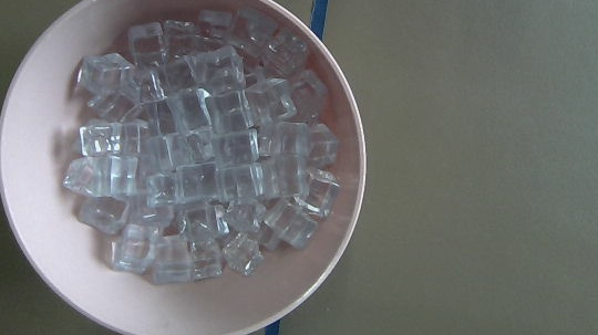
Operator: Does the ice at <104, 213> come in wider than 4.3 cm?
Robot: No.
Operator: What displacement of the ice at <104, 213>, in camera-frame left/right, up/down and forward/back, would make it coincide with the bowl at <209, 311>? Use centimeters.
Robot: right by 6.9, down by 5.8 and back by 1.0
